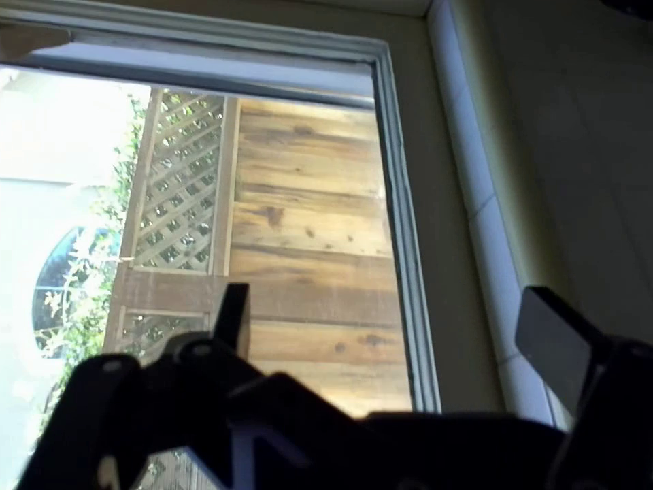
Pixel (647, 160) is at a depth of 14 in.
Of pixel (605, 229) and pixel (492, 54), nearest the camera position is pixel (605, 229).
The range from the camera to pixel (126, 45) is 19 in.
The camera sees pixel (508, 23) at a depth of 16 in.
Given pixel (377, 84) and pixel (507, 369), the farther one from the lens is pixel (377, 84).
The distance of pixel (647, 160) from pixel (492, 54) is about 5 in.
